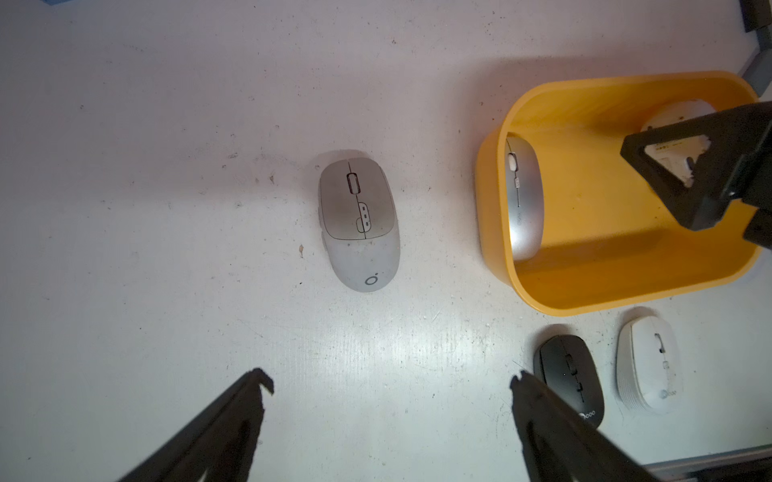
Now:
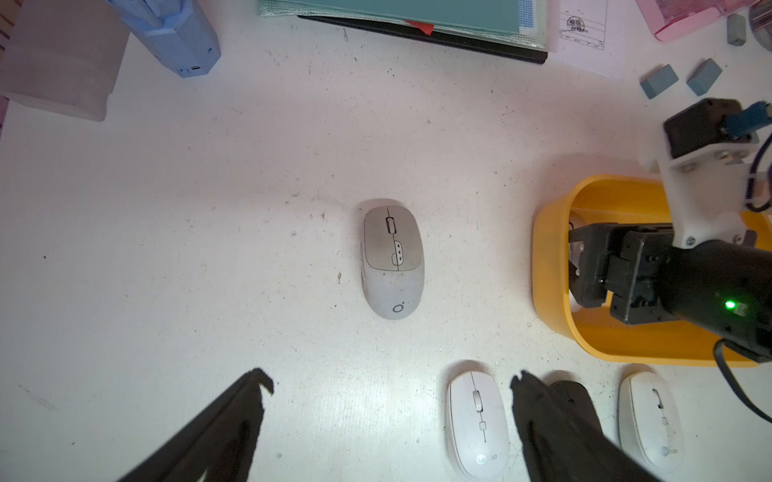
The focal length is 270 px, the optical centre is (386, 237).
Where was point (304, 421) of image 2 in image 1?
[281, 407]
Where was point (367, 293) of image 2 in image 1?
[333, 267]
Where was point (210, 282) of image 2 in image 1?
[147, 272]
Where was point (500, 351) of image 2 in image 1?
[492, 311]
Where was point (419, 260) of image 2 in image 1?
[391, 223]
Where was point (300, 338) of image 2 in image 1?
[264, 322]
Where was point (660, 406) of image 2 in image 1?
[661, 350]
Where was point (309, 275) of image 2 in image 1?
[265, 252]
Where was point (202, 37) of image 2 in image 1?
out of view
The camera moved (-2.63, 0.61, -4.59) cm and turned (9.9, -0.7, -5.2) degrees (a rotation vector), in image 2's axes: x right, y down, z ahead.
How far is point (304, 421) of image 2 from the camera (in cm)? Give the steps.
Same point in image 1: (281, 407)
Lens distortion: small, but non-square pixels can throw off triangulation
Estimated depth ≈ 26.4 cm
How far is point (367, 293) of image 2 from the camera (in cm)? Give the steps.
Same point in image 1: (333, 267)
Lens distortion: small
With the camera's turn undone = (333, 267) rotated by (-9.9, 0.7, 5.2) degrees = (330, 310)
Disparity in x = 330 - 367 = -37 px
Pixels from centre = 330 - 386 = -56 px
Depth = (focal length * move right - pixels from centre * move ahead) / disparity = (270 * (-2.63) - (-56) * (-4.59)) / (-37) = (-710.1 - 257.04) / (-37) = -967.14 / (-37) = 26.1 cm
